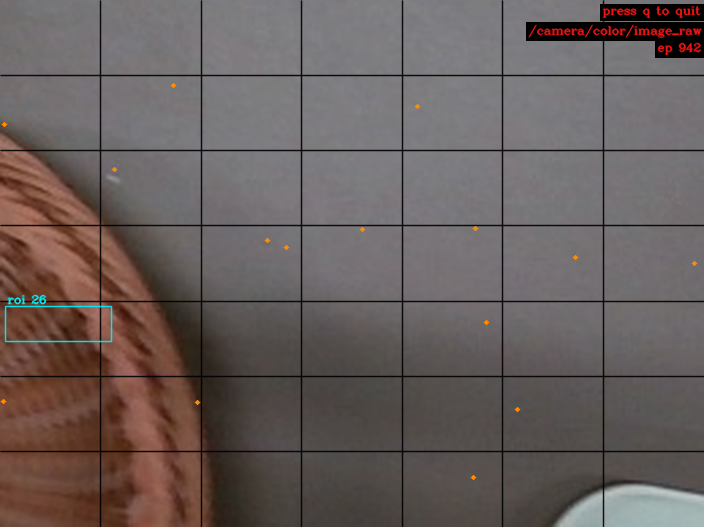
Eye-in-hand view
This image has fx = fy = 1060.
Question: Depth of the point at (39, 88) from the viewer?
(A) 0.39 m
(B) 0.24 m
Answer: A

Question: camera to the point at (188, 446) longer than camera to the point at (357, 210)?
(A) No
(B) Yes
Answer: A

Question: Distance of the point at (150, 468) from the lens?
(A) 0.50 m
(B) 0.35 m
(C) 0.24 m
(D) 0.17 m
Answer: B

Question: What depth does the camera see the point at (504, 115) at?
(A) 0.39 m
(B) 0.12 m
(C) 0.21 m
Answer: A

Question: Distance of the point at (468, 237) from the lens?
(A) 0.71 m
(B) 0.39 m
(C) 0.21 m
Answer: B

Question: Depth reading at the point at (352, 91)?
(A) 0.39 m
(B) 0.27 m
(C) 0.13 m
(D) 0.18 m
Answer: A

